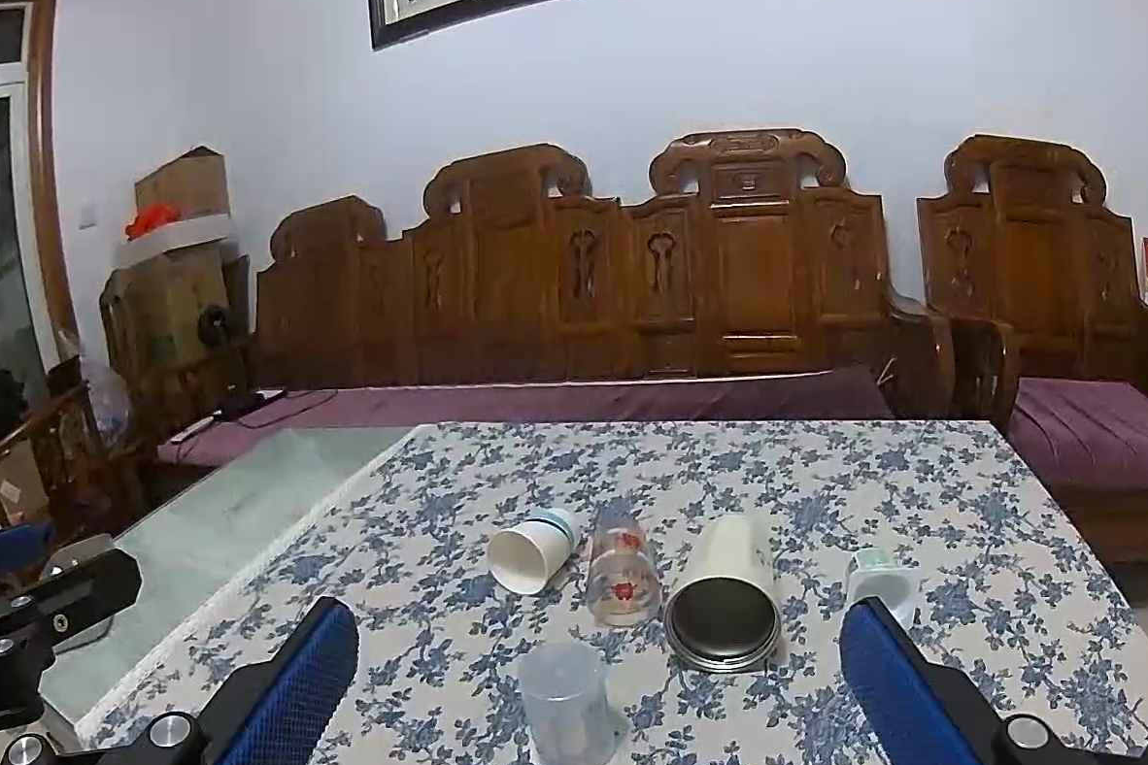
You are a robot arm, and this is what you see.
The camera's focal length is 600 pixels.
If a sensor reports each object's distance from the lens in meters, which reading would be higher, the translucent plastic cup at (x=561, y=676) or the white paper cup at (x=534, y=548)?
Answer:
The white paper cup
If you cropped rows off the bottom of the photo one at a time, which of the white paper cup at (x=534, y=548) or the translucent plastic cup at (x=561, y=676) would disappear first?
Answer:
The translucent plastic cup
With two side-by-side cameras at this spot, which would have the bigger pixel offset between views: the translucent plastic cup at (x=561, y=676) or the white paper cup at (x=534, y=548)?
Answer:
The translucent plastic cup
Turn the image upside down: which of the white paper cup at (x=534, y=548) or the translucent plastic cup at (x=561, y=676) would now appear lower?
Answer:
The white paper cup
